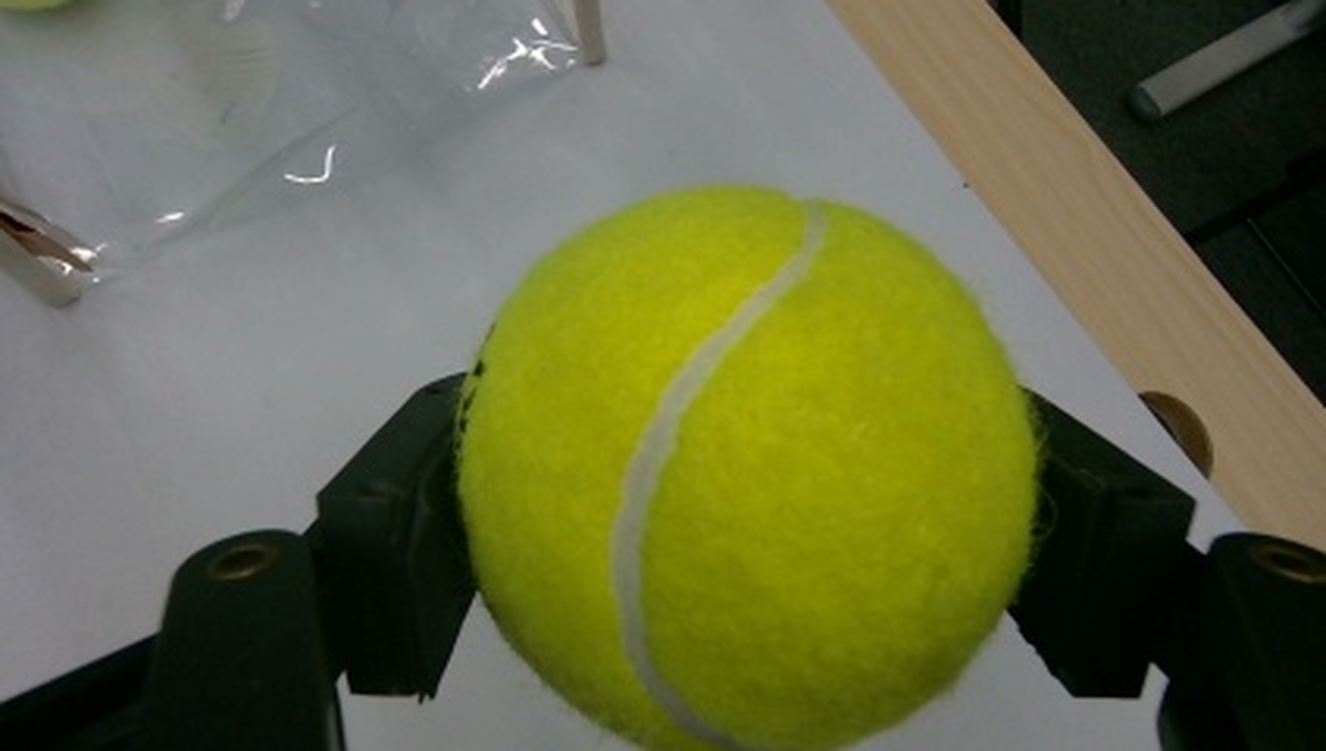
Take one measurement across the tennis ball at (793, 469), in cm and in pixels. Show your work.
Actual size ≈ 5.8 cm
Edge pixels: (461, 469), (1033, 469)
Size in pixels = 1033 − 461 = 572 px
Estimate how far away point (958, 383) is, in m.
0.063
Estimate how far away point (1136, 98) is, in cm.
112.2
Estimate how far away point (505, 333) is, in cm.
7.0
